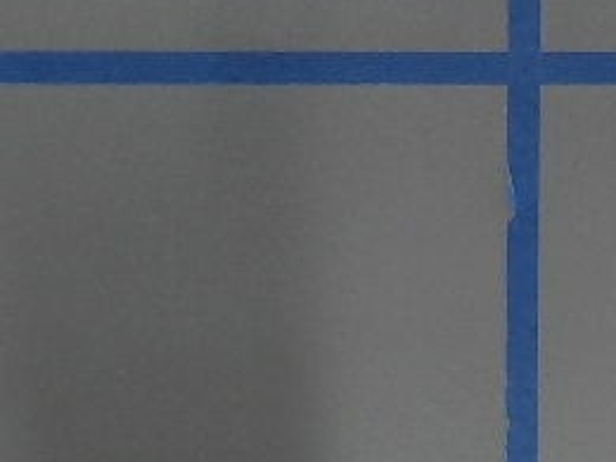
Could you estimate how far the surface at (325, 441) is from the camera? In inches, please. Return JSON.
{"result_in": 13.2}
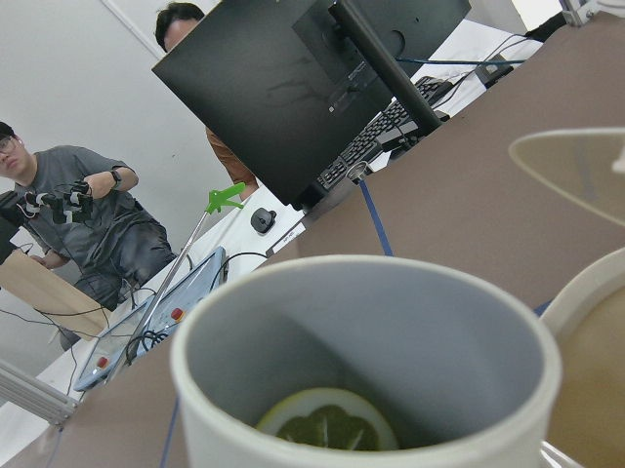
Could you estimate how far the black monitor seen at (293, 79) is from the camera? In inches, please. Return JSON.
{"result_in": 29.7}
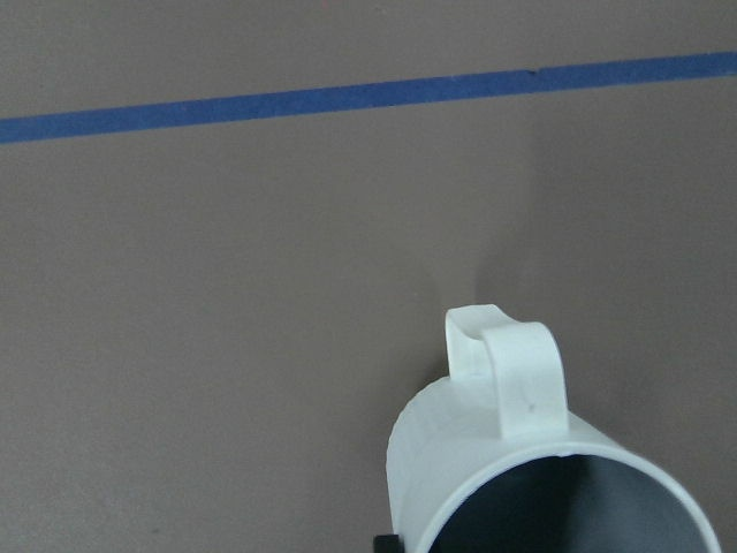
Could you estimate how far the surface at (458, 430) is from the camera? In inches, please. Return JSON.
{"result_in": 6.7}
